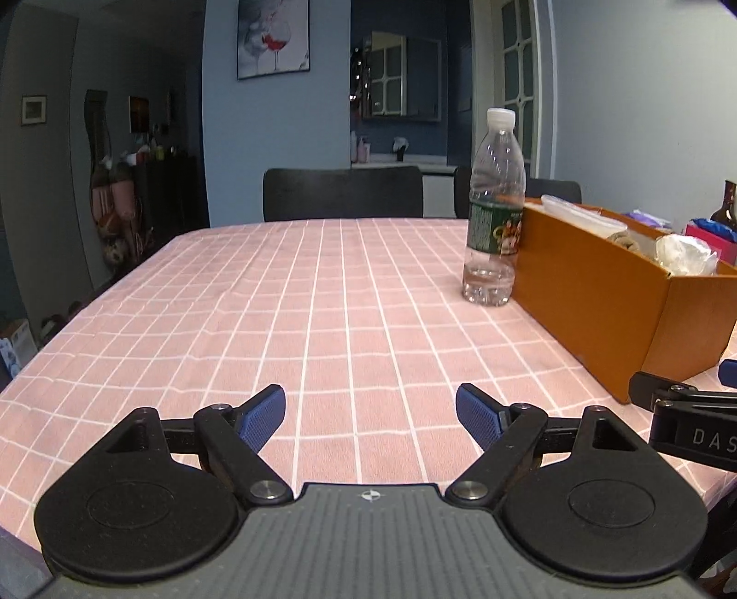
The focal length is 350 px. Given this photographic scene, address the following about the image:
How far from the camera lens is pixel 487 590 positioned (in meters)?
0.033

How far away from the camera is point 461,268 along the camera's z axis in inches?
19.01

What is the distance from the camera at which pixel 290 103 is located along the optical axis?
1.687 m

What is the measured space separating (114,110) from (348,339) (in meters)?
3.286

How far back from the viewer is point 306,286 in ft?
1.383

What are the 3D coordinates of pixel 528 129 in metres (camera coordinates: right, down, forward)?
(0.801, -0.905, 1.462)

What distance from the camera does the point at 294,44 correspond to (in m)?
1.504

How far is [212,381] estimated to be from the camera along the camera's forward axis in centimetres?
25.0

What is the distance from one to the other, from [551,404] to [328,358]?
0.603 ft

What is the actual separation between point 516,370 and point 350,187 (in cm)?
66.6

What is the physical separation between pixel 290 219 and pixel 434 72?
2.147 meters

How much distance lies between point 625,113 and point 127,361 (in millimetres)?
1288

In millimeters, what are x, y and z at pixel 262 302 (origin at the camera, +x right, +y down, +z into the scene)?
(-124, -4, 380)

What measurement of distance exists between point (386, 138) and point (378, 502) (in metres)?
2.594

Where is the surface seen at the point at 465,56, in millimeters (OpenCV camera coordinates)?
(623, -1659, 1790)

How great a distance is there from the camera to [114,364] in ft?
0.847

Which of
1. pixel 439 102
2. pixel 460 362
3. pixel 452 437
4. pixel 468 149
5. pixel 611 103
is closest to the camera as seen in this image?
pixel 452 437

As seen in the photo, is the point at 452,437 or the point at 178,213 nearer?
the point at 452,437

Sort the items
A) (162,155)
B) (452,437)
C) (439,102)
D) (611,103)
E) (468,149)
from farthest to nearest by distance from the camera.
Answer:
(162,155) → (439,102) → (468,149) → (611,103) → (452,437)

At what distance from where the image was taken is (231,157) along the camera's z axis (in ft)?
5.884

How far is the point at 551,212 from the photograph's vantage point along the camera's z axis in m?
0.314

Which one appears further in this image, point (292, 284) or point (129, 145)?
point (129, 145)

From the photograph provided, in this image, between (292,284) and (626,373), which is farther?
(292,284)
